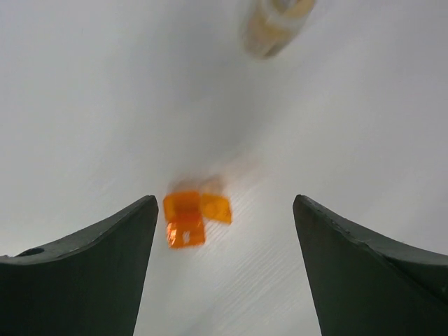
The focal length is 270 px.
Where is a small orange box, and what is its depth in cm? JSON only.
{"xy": [215, 206], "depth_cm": 27.8}
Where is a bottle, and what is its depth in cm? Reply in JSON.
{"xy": [273, 24], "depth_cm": 22.6}
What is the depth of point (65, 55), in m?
0.28
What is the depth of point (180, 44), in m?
0.29
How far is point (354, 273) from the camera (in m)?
0.08
